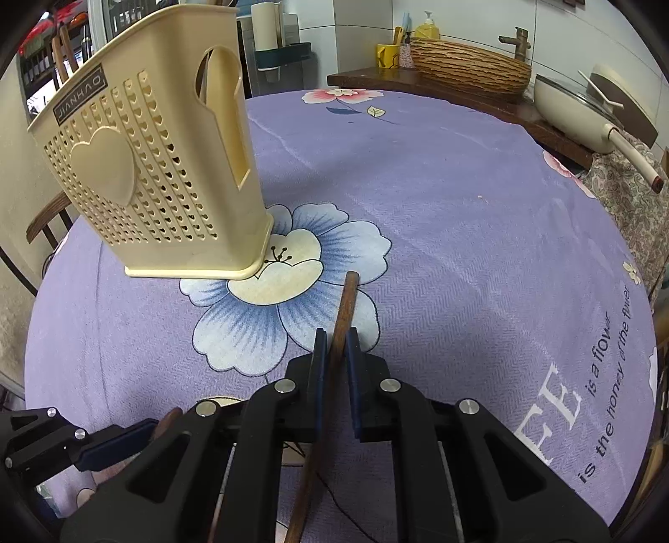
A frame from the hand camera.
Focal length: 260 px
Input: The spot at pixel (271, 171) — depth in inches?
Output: I'd estimate 9.4 inches.
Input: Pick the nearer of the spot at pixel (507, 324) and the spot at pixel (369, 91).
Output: That's the spot at pixel (507, 324).
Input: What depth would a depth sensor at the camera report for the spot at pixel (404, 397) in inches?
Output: Close to 2.9 inches.
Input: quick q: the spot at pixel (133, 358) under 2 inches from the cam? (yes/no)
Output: no
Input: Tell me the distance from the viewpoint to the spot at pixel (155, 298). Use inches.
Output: Close to 6.0 inches.
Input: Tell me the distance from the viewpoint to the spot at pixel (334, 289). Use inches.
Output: It's about 5.9 inches away.
